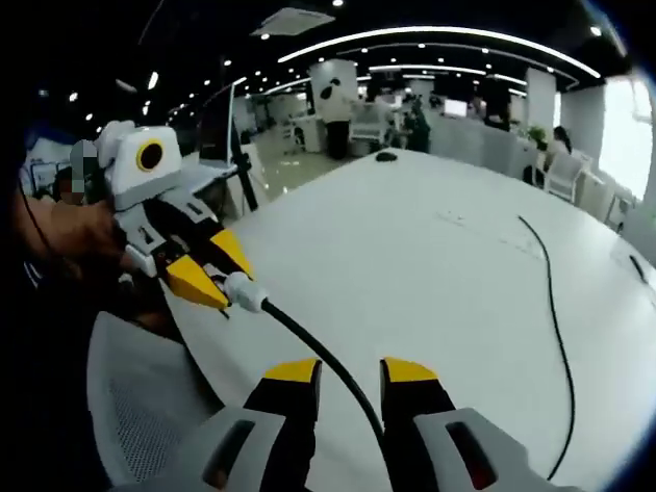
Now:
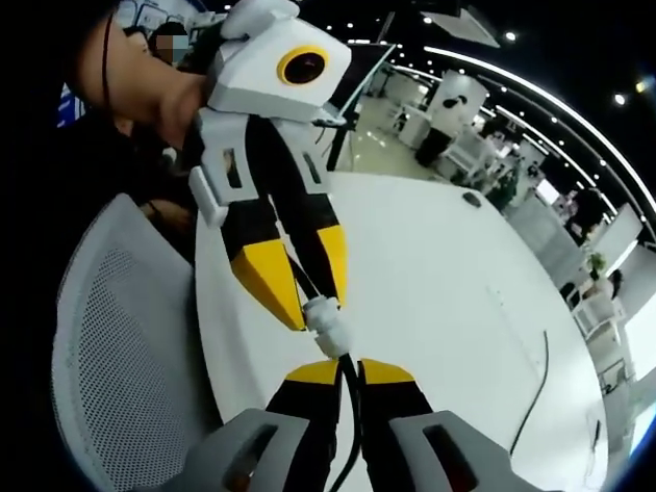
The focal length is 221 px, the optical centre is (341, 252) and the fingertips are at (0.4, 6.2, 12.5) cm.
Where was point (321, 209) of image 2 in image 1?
[209, 227]
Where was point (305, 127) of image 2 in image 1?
[179, 188]
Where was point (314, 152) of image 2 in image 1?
[192, 199]
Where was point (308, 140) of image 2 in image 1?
[185, 194]
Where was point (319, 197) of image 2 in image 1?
[205, 221]
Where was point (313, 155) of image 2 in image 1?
[192, 201]
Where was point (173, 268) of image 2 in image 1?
[169, 352]
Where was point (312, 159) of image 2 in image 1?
[193, 203]
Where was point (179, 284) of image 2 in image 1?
[178, 361]
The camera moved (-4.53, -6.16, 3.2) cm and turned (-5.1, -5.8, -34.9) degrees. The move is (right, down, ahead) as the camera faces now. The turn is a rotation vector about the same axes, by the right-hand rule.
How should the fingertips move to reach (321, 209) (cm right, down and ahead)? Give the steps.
In image 1: (209, 227)
Lens distortion: too large to triangulate
Depth ≈ 13.1 cm
Right of the camera = (x - centre x) · depth / focal length = (321 - 341) · 13.1 / 221 = -1.2 cm
Down from the camera = (y - centre y) · depth / focal length = (209 - 252) · 13.1 / 221 = -2.5 cm
From the fingertips = (right, down, depth) - fingertips = (-1.2, -2.5, 13.1) - (0.4, 6.2, 12.5) = (-1.6, -8.7, 0.6) cm
Between the fingers? no
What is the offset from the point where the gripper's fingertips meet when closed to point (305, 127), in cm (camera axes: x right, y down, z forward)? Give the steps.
In image 1: (179, 188)
Lens distortion: too large to triangulate
Depth ≈ 13.6 cm
Right of the camera ≈ -2.6 cm
Down from the camera ≈ -8.9 cm
From the fingertips = (right, down, depth) - fingertips = (-2.6, -8.9, 13.6) - (0.4, 6.2, 12.5) = (-3.0, -15.1, 1.1) cm
Between the fingers? no
